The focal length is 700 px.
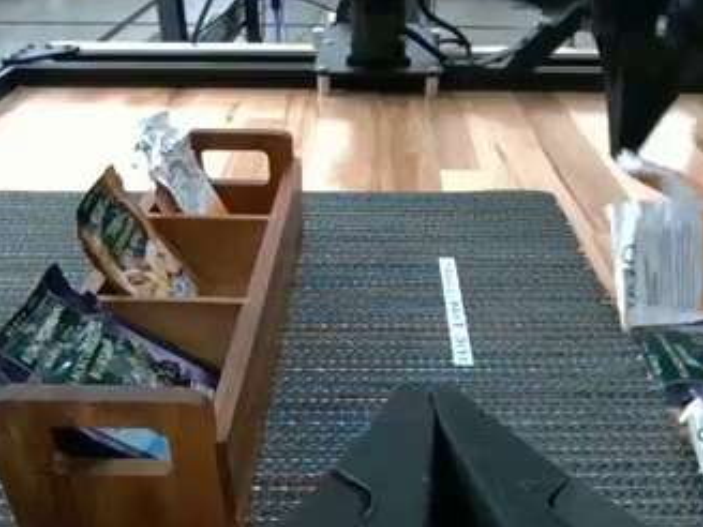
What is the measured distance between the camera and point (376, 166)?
543 mm

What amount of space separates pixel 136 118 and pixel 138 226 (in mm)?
340

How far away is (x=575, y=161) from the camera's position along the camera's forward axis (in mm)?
550

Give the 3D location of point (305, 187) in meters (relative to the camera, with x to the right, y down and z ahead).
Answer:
(-0.033, -0.054, 0.506)

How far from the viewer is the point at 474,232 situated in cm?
44.6

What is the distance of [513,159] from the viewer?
555 millimetres

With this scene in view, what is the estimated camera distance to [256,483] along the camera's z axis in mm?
269

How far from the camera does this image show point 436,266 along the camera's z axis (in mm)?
411

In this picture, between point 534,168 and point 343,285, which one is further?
point 534,168

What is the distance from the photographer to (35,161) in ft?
1.800

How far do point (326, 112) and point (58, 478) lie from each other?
48.3 centimetres

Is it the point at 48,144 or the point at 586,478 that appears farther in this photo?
the point at 48,144

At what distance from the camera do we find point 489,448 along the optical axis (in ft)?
0.257

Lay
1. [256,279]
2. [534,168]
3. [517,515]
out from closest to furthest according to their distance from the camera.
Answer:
[517,515] → [256,279] → [534,168]

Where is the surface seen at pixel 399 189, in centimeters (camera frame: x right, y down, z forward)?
(3.5, -5.3, 50.3)

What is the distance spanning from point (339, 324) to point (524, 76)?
46.0 centimetres

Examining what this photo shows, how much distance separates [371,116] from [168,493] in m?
0.471

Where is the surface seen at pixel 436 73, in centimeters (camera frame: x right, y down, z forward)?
(8.4, -18.7, 69.6)

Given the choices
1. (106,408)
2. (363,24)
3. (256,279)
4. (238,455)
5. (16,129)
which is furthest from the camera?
(363,24)

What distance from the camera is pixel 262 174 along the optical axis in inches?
17.82

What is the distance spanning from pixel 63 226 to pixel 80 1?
358.5 centimetres
